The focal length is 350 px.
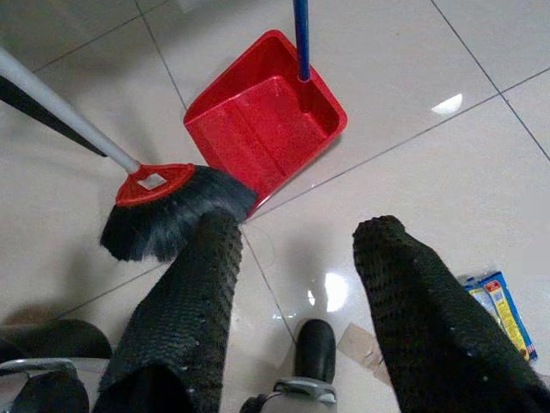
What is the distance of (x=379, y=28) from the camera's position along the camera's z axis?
72.1 centimetres

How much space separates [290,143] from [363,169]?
0.495ft

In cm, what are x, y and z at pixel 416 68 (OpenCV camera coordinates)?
(29.0, -27.1, 69.6)

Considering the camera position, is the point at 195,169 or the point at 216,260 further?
the point at 195,169

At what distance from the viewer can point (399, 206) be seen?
0.65 m

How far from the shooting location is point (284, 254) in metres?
0.66

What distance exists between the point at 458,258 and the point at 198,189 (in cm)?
48.5

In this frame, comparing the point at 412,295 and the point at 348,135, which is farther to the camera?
the point at 348,135

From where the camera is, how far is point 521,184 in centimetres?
62.5

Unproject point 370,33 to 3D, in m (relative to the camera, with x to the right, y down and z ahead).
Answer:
(0.205, -0.354, 0.720)

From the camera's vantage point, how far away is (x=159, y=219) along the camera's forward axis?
2.176 ft

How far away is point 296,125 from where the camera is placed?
698mm

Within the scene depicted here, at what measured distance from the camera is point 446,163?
2.128ft

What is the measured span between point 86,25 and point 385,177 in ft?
2.63

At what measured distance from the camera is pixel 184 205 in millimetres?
660

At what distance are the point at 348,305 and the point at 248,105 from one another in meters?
0.44

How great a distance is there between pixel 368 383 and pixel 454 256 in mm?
268

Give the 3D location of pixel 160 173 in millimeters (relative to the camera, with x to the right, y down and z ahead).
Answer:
(-193, -50, 595)

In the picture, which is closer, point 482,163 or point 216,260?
point 216,260

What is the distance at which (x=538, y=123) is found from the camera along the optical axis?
644 millimetres
